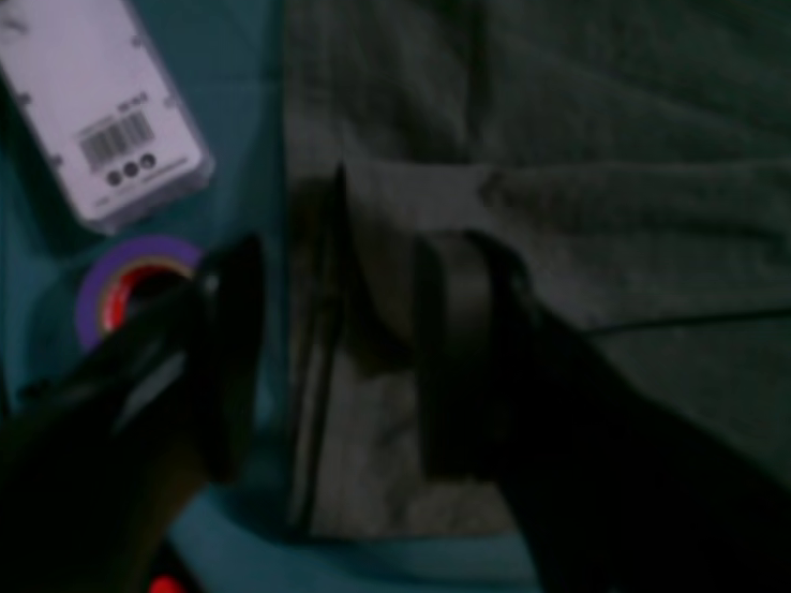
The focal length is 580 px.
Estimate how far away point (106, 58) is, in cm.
19.1
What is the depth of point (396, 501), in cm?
19.6
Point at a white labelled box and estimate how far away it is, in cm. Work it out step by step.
Pixel: (79, 73)
Edge pixels: (9, 90), (139, 22)
Span in pixels = √((139 − 9)² + (90 − 22)²) = 147 px
Physical span ≈ 4.8 cm
Distance = focal length × physical span ÷ span in pixels = 580 × 4.8 ÷ 147 = 18.9 cm
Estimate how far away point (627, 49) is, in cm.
19.6
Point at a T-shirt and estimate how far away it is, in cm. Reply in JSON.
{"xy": [678, 148], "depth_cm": 19.4}
